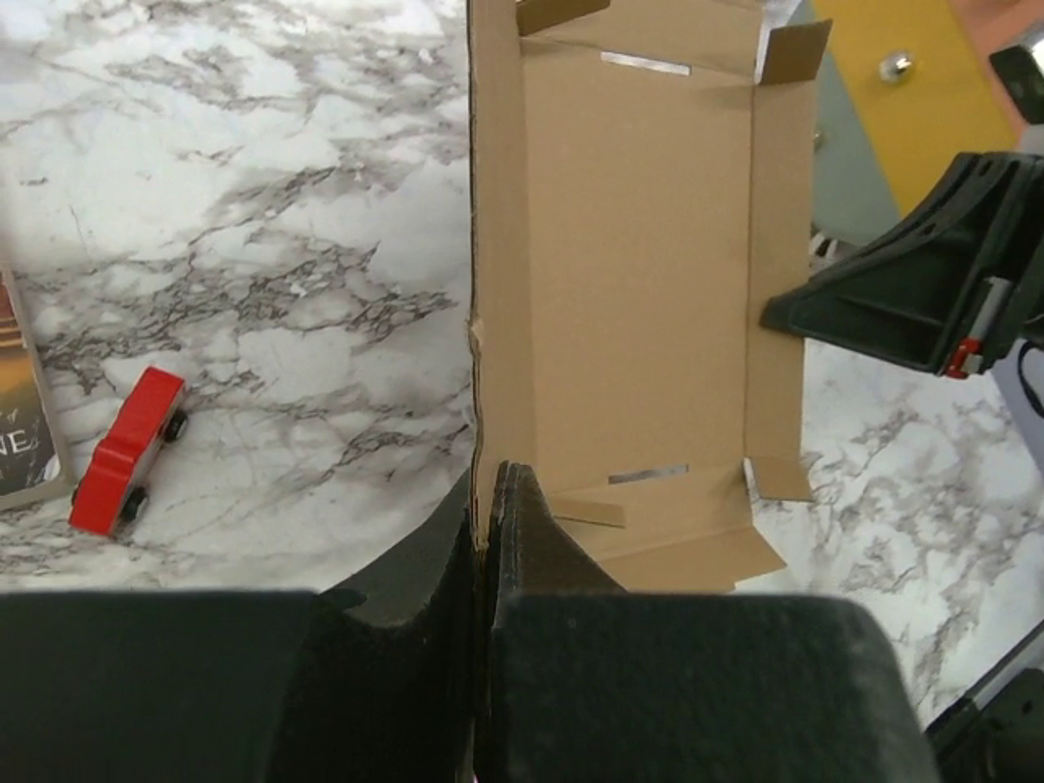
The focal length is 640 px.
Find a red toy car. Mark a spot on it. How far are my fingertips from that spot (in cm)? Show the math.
Where the fingertips would meet: pixel (496, 479), depth ≈ 14.9 cm
Red toy car: pixel (110, 496), depth ≈ 25.3 cm
Forward = object depth - fingertip depth = 25.3 - 14.9 = 10.4 cm
Right of the fingertips ≈ -16.0 cm
Down from the fingertips ≈ 2.0 cm
Distance = √(forward² + right² + down²) = √(10.4² + (-16.0)² + 2.0²) = 19.2 cm
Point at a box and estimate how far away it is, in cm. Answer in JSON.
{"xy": [643, 172], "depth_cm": 29.2}
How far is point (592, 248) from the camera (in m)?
0.288
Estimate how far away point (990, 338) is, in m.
0.286
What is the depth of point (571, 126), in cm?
27.9
